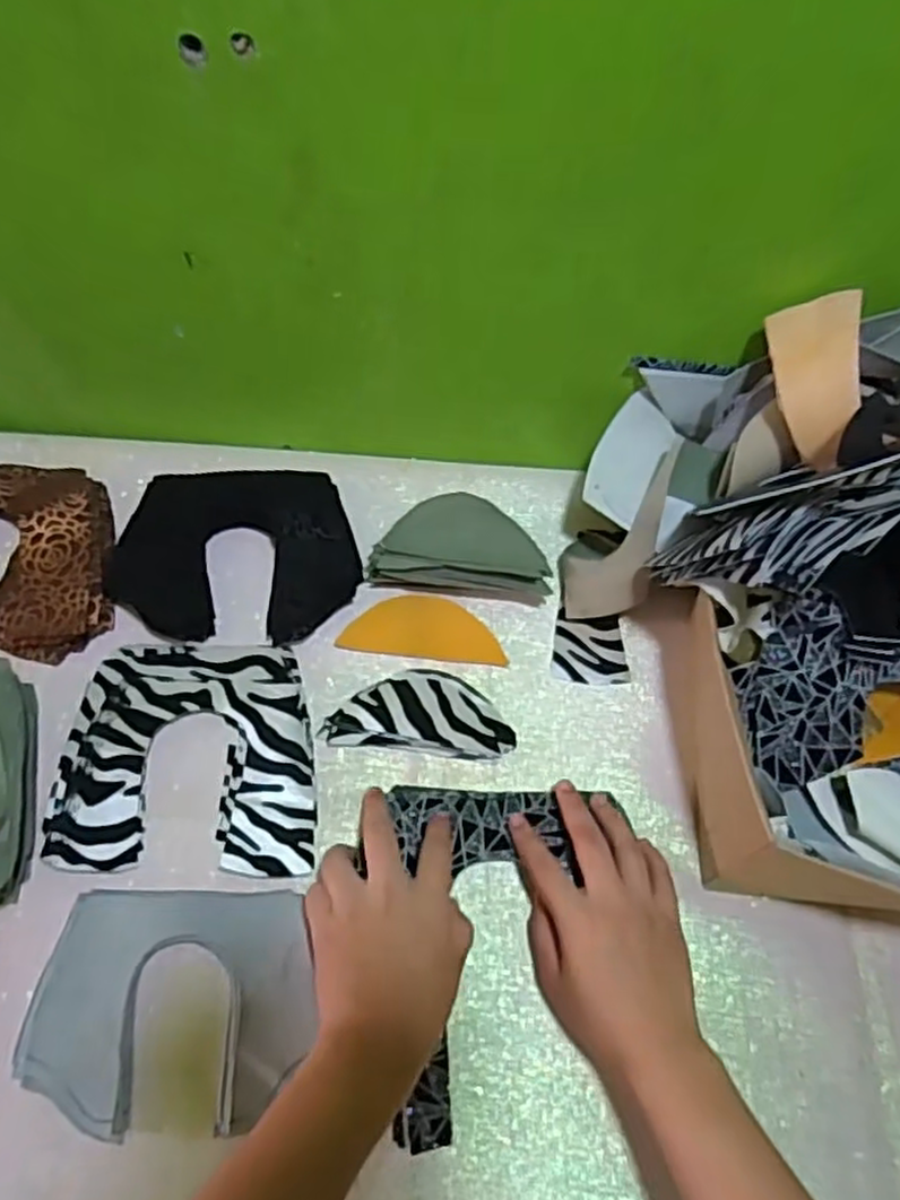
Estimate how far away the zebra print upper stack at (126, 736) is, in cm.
51.3
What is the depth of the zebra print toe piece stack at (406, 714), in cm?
53.6
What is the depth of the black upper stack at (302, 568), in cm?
56.8
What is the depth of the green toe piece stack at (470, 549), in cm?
57.8
